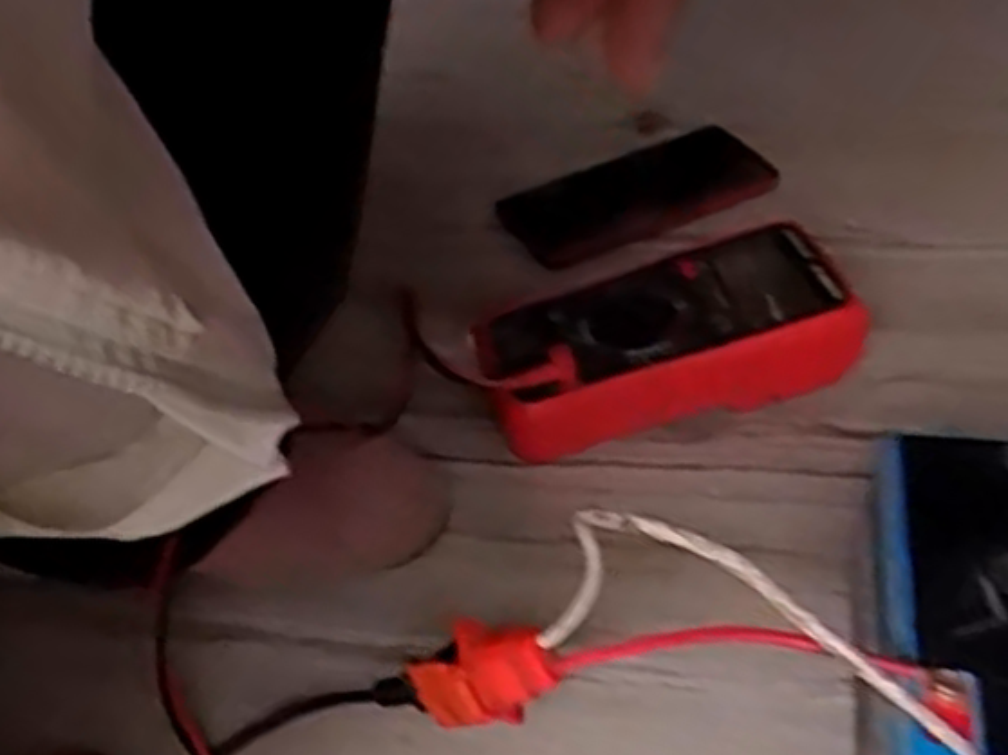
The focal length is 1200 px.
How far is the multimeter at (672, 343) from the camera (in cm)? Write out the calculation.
Edges: (489, 403), (850, 290)
True size ≈ 19.7 cm
Apparent size = √((850 - 489)² + (403 - 290)²) = 378 px
Distance = focal length × true size / apparent size = 1200 × 19.7 / 378 = 62.5 cm
